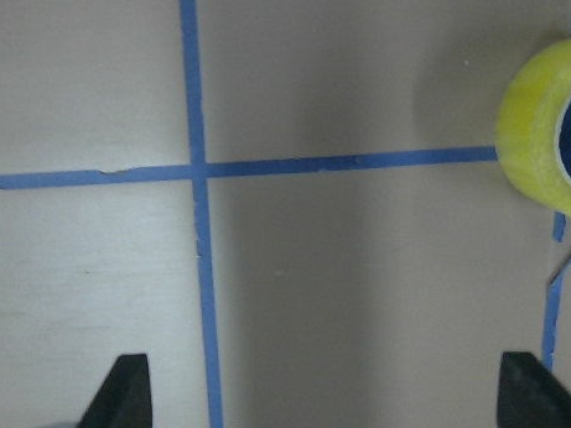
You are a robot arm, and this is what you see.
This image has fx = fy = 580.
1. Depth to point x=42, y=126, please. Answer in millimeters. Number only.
357
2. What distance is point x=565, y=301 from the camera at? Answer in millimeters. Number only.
408
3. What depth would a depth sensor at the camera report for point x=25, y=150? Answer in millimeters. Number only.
360
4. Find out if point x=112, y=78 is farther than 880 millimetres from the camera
no
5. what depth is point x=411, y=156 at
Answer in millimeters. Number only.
375
